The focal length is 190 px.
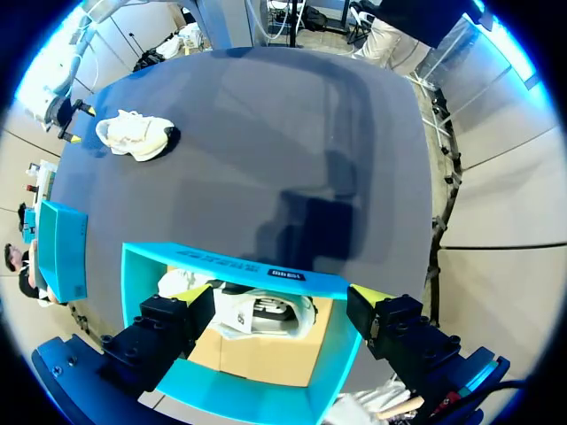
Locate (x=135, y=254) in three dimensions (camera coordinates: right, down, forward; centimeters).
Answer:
(-24.9, 6.4, 24.1)

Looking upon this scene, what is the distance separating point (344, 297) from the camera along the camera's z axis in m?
0.207

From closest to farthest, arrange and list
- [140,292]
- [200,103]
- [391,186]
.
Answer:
1. [140,292]
2. [391,186]
3. [200,103]

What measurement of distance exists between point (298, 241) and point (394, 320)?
28.8 centimetres

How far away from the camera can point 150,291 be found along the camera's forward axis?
28.4cm

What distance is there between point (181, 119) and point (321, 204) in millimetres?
416

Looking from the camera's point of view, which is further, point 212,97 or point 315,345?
point 212,97

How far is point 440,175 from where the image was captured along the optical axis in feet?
3.788

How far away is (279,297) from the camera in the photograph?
251 millimetres

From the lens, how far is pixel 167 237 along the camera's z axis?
0.357m

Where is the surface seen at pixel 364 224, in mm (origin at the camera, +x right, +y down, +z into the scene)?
(168, 15, 355)

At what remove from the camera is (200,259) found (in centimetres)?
26.4

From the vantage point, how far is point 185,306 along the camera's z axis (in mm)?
68

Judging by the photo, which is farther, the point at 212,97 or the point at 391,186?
the point at 212,97

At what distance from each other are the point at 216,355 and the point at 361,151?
0.565m

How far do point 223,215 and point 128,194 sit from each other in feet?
0.982

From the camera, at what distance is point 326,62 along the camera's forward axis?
0.411 meters

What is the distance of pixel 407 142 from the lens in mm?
378

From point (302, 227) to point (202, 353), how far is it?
0.373m

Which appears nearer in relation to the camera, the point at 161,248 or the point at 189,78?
the point at 161,248

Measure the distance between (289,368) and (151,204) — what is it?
49.0 cm

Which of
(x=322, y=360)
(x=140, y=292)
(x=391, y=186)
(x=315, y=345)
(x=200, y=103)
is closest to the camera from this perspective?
(x=140, y=292)

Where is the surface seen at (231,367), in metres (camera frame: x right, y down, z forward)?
(-0.115, 0.343, 0.314)
